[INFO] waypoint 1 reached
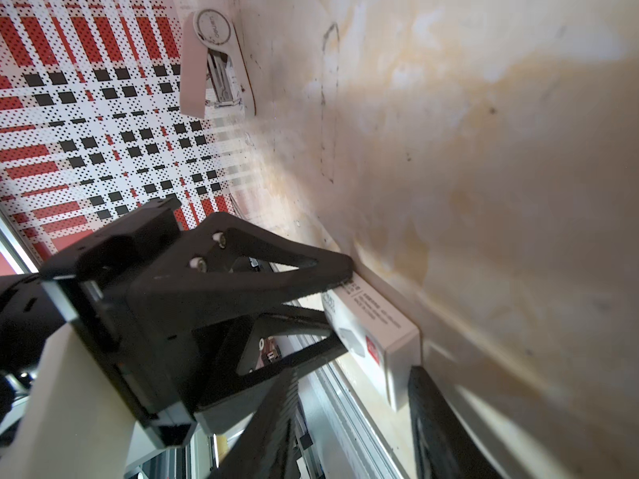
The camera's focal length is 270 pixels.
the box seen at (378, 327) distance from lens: 9.5cm
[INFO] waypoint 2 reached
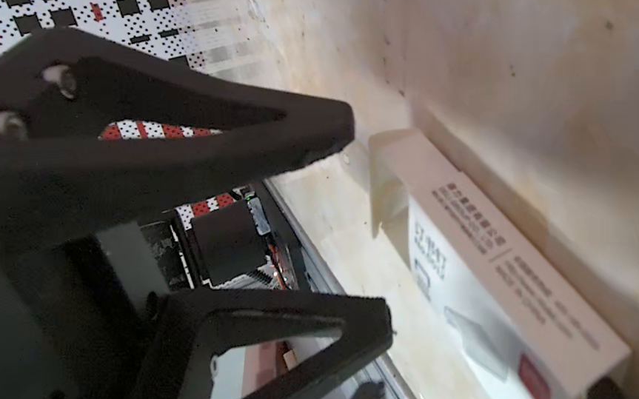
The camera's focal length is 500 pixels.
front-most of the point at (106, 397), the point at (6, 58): The point at (6, 58)
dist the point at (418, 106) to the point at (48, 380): 10.3cm
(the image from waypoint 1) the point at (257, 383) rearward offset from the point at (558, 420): 7.4cm
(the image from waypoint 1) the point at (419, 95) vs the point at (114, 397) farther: The point at (114, 397)
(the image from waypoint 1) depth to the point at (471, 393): 7.7cm
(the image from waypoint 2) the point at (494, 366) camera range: 10.0cm
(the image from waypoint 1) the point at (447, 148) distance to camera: 5.8cm
